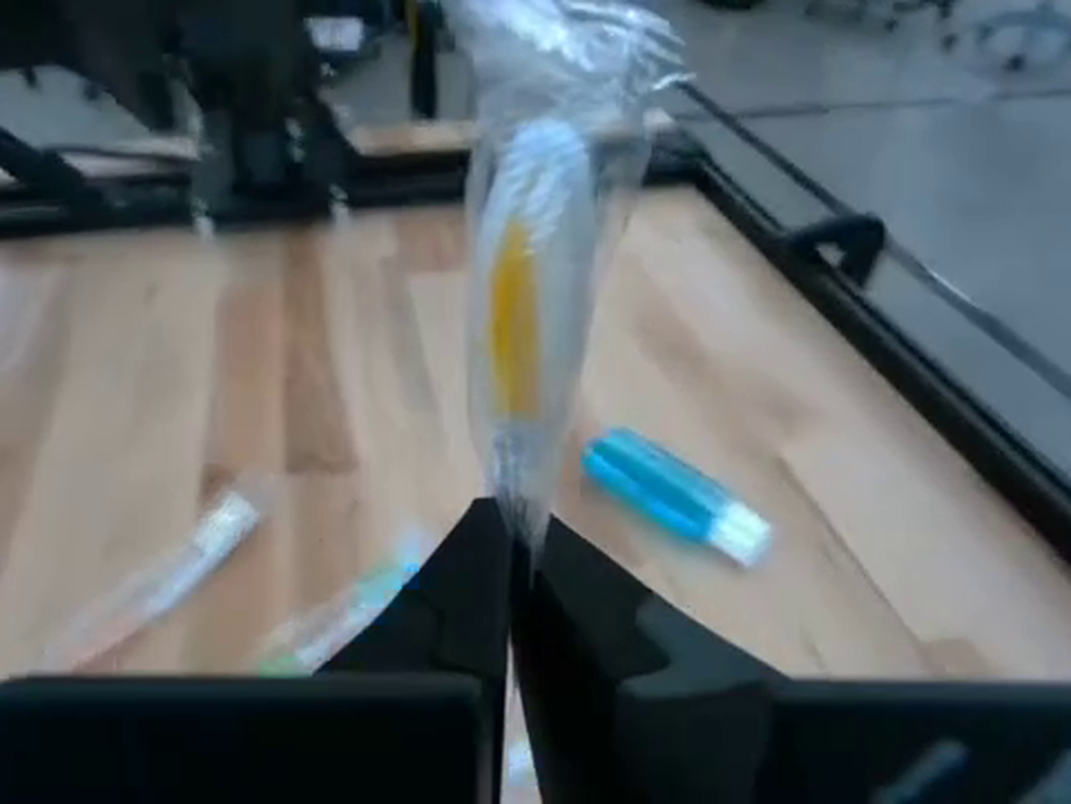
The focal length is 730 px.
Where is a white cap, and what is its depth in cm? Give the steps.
Pixel: (741, 539)
Endpoints: (719, 519), (765, 551)
Span in the image = √((765 - 719)² + (551 - 519)²) = 56 px
Actual span ≈ 2.5 cm
Depth = focal length · actual span / span in the image = 730 · 2.5 / 56 = 32.6 cm
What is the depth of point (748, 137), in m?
2.937
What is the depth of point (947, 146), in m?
2.887
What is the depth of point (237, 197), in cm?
57.1
